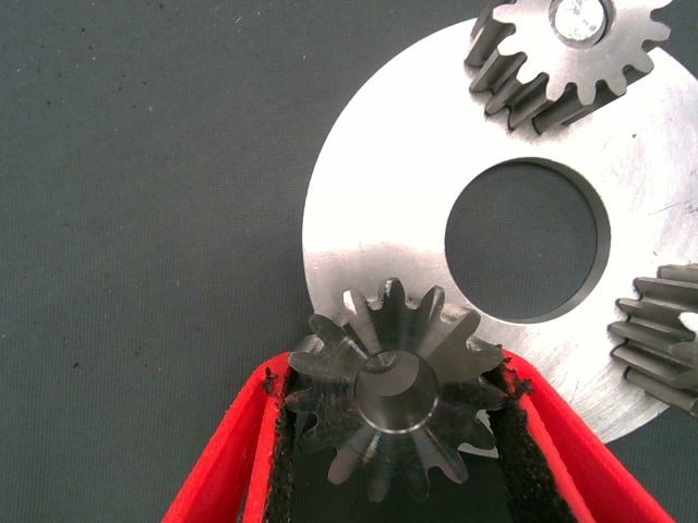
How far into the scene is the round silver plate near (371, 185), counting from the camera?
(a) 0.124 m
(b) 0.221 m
(a)
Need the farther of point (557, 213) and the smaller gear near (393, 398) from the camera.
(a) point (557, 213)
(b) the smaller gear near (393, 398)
(a)
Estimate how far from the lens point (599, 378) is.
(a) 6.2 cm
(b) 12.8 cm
(b)
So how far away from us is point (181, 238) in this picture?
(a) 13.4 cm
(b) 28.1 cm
(a)
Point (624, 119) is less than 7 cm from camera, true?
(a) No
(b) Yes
(a)
